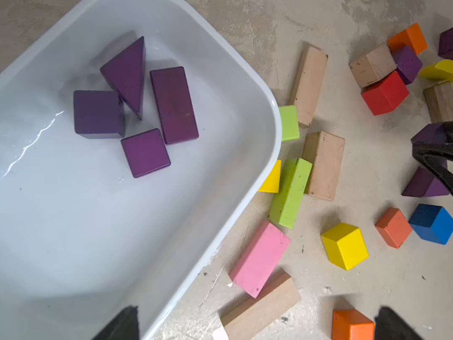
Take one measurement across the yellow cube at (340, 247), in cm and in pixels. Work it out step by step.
Physical size ≈ 3.8 cm
Edges: (326, 252), (363, 240)
Size in pixels = √((363 − 326)² + (252 − 240)²) = 39 px
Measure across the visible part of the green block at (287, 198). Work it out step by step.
Physical size ≈ 5.9 cm
Edges: (280, 224), (299, 158)
Size in pixels = √((299 − 280)² + (224 − 158)²) = 69 px
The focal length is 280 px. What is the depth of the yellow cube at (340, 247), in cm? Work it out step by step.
Distance = focal length × physical size ÷ size in pixels = 280 × 3.8 ÷ 39 = 27.3 cm
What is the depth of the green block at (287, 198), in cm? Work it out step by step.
Distance = focal length × physical size ÷ size in pixels = 280 × 5.9 ÷ 69 = 23.9 cm
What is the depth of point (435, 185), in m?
0.308
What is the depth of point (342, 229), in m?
0.285
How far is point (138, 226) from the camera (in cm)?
23.7
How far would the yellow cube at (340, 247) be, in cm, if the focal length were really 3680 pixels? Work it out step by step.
Distance = focal length × physical size ÷ size in pixels = 3680 × 3.8 ÷ 39 = 358.6 cm
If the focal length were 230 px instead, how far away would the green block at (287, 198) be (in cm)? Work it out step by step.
Distance = focal length × physical size ÷ size in pixels = 230 × 5.9 ÷ 69 = 19.7 cm
